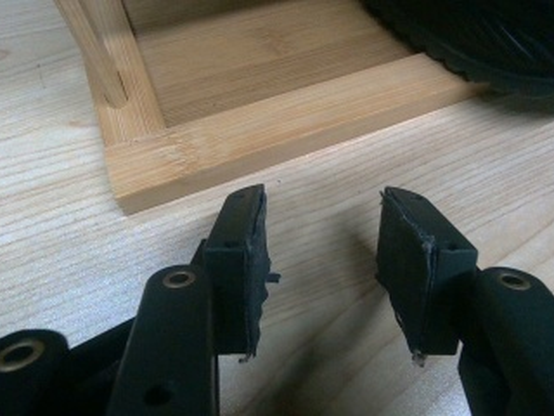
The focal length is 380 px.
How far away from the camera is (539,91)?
0.115 m

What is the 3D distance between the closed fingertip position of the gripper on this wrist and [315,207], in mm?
9

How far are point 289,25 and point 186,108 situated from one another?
0.061m

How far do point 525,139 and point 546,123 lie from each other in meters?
0.013

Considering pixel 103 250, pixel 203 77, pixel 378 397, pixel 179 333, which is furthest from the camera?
pixel 203 77

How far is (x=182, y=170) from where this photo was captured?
113mm

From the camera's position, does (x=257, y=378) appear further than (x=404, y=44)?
No

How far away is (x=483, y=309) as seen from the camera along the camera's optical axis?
6.1 centimetres

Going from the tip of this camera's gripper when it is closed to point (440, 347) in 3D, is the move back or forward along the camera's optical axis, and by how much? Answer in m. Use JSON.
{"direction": "back", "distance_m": 0.039}

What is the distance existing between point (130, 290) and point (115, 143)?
0.153 ft

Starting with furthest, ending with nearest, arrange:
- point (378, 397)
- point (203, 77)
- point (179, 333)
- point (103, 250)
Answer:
point (203, 77) → point (103, 250) → point (378, 397) → point (179, 333)

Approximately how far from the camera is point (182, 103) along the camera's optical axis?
0.435 feet

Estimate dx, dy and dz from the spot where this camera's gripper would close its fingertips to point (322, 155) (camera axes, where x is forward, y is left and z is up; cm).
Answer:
(1.6, -0.2, 2.5)

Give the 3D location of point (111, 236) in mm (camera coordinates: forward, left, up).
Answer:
(113, 49, -9)

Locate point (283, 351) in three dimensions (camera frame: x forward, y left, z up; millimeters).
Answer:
(96, -2, -37)

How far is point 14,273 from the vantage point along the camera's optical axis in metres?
0.107

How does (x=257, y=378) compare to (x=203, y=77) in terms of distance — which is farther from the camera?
(x=203, y=77)

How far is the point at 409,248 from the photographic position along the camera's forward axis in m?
0.075

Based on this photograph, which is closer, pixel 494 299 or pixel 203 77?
pixel 494 299

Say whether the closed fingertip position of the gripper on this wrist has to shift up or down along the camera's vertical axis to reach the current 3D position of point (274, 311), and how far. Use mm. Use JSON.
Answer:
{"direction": "down", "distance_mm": 21}

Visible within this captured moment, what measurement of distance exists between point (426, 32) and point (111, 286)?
13.5 cm

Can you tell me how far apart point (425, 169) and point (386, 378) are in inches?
2.70

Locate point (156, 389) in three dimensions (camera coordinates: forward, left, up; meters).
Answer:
(0.049, 0.016, -0.024)

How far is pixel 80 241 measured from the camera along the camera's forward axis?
4.42 inches

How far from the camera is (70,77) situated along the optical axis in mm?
147

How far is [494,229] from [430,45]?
7.0 cm

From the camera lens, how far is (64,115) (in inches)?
5.41
